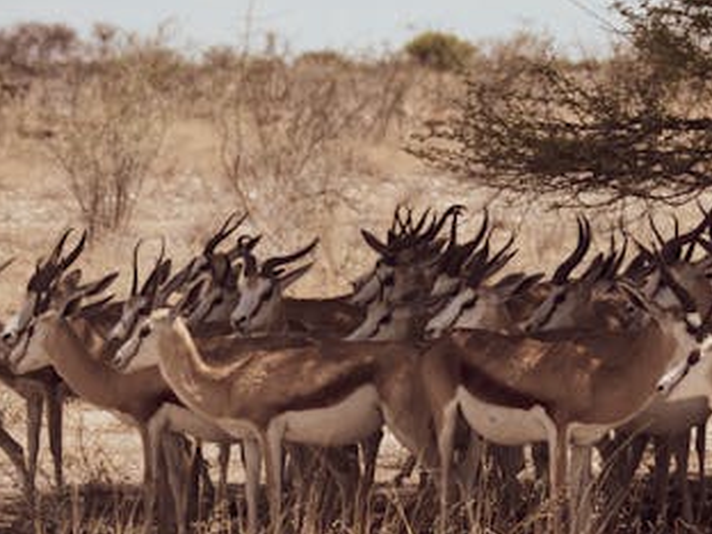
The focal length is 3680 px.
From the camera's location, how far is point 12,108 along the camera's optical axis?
2553 inches

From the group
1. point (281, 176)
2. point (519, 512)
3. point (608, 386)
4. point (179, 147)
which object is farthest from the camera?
point (179, 147)

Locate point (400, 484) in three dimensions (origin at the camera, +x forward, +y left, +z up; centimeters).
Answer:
(2272, -27, -135)

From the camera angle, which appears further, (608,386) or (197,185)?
(197,185)

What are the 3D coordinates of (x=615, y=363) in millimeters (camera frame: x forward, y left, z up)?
(17962, -1266, -474)

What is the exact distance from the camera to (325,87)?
53855 millimetres

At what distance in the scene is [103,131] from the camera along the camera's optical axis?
141 feet

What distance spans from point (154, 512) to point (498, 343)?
374 cm

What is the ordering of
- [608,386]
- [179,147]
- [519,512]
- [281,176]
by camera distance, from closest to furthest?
1. [608,386]
2. [519,512]
3. [281,176]
4. [179,147]

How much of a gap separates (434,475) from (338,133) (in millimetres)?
32996

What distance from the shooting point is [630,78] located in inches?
860

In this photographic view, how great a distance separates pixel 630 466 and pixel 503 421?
3.47 m

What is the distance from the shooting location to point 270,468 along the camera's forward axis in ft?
62.1

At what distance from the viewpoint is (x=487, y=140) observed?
21.1 meters

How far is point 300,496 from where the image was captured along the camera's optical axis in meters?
20.4

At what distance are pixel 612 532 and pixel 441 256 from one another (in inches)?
176

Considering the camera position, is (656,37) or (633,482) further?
(633,482)

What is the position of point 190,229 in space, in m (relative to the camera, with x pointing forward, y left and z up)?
(43.14, 1.94, 0.44)

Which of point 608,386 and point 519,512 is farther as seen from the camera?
point 519,512

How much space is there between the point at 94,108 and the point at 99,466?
81.6ft

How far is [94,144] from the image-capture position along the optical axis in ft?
141

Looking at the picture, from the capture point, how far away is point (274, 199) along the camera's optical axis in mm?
42571

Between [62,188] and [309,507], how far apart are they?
31599 mm
